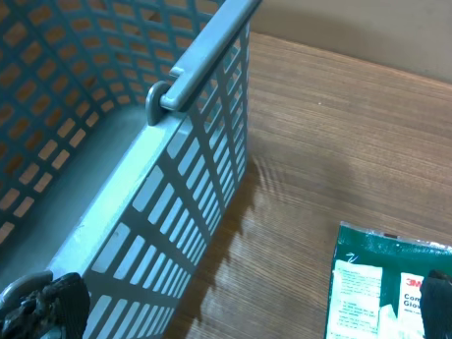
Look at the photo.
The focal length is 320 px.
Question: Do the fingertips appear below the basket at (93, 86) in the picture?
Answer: yes

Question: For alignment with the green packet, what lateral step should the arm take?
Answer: right: 143 mm

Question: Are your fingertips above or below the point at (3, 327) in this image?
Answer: above

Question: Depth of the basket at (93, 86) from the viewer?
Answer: about 430 mm

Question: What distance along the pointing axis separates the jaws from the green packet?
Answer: about 209 mm

